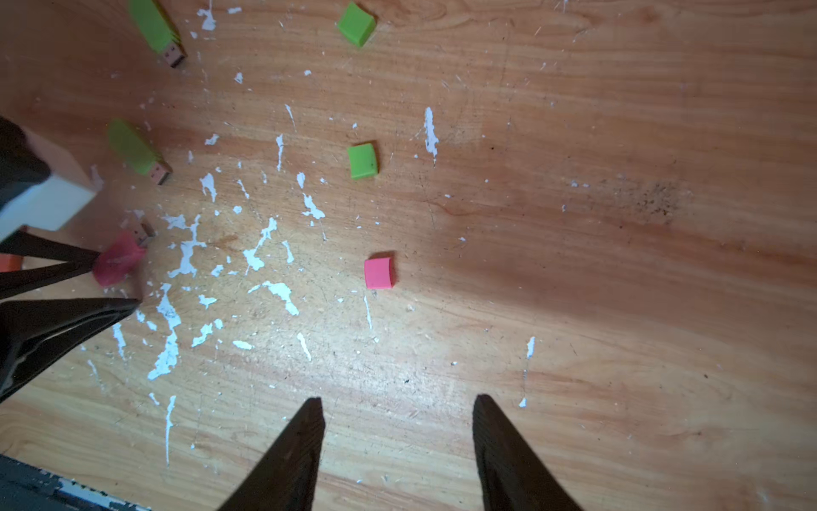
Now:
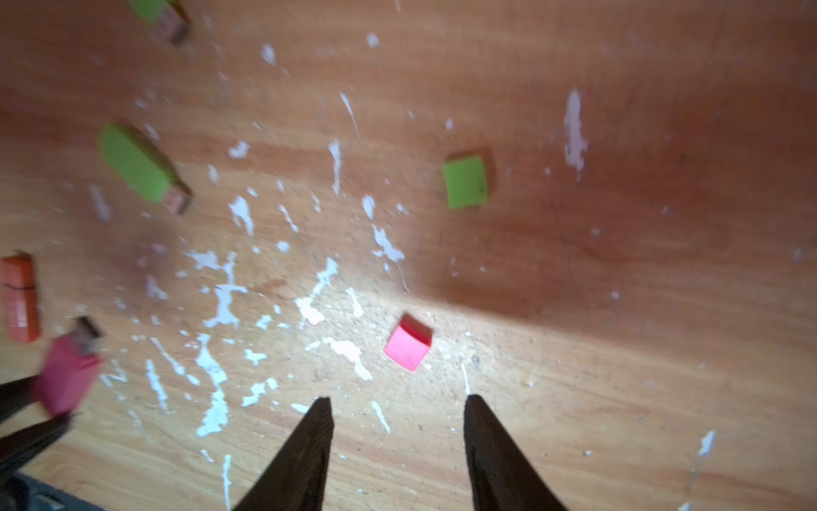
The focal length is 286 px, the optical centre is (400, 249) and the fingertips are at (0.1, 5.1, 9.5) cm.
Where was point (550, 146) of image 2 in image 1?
[417, 140]
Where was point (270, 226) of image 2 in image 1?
[229, 195]
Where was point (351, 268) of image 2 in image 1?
[286, 225]
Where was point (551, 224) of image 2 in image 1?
[420, 191]
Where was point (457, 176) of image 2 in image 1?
[355, 156]
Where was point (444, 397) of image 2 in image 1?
[352, 324]
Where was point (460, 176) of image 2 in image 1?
[357, 156]
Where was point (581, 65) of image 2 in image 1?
[431, 93]
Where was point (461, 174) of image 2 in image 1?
[357, 155]
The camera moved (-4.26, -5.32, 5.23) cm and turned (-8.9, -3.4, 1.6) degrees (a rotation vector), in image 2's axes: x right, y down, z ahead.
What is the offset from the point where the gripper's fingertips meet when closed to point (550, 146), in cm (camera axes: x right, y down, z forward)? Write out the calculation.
Same point in image 1: (417, 140)
Lens distortion: small
With the camera's turn undone = (417, 140) rotated by (8.9, 3.4, -1.6) degrees = (432, 84)
Parallax in x = 432 − 550 = -118 px
Pixels from centre = 432 − 400 = 32 px
Depth = (focal length × move right − pixels from centre × move ahead) ÷ parallax = (286 × (-4.26) − 32 × 5.23) ÷ (-118) = (-1218.36 − 167.36) ÷ (-118) = -1385.72 ÷ (-118) = 11.7 cm
Right of the camera ≈ 6.1 cm
Down from the camera ≈ -4.0 cm
From the fingertips = (right, down, depth) − fingertips = (6.1, -4.0, 11.7) − (0.1, 5.1, 9.5) = (6.0, -9.1, 2.2) cm
Between the fingers? no
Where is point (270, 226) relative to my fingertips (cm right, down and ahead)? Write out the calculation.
Same point in image 1: (229, 195)
Lens distortion: small
With the camera's turn undone = (229, 195) rotated by (8.9, 3.4, -1.6) degrees = (243, 155)
Parallax in y = 155 − 226 = -71 px
Pixels from centre = 155 − 249 = -94 px
Depth = (focal length × move down − pixels from centre × move ahead) ÷ parallax = (286 × (-5.32) − (-94) × 5.23) ÷ (-71) = (-1521.52 − (-491.62)) ÷ (-71) = -1029.9 ÷ (-71) = 14.5 cm
Right of the camera = (x − centre x) × depth ÷ focal length = (270 − 400) × 14.5 ÷ 286 = -6.6 cm
Down from the camera = (y − centre y) × depth ÷ focal length = (226 − 249) × 14.5 ÷ 286 = -1.2 cm
From the fingertips = (right, down, depth) − fingertips = (-6.6, -1.2, 14.5) − (0.1, 5.1, 9.5) = (-6.7, -6.3, 5.0) cm
Between the fingers? no
